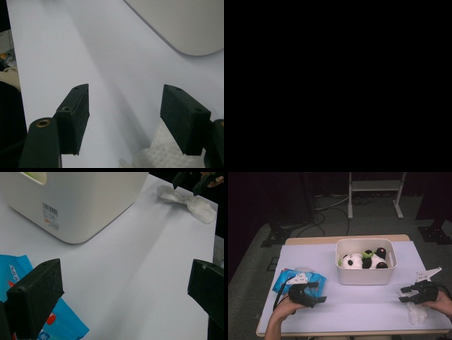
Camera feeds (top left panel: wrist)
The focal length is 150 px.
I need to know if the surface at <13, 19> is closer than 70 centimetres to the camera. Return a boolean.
True
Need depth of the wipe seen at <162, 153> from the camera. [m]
0.117
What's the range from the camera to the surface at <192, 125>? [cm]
6.9
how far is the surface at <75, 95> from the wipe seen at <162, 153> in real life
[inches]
3.2
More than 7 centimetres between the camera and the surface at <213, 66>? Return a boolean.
True
